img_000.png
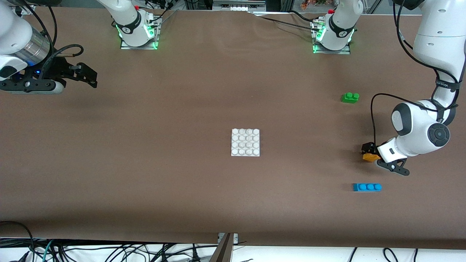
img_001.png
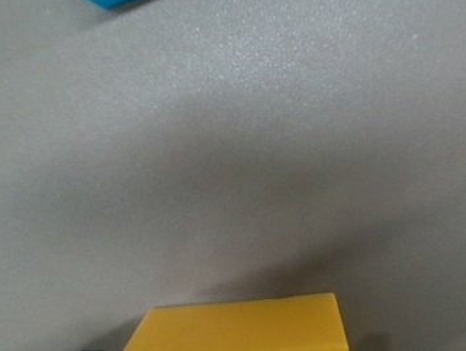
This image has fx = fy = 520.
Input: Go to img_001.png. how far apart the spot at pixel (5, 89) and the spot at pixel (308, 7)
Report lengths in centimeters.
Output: 9.7 cm.
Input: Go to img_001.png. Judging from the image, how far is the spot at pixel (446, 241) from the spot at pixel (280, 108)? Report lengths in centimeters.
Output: 6.9 cm.
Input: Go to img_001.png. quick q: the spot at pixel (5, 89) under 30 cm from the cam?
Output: Yes.
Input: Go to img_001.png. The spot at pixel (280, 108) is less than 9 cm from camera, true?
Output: No.
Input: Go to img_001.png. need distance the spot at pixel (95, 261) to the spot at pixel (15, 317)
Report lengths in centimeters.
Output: 3.2 cm.
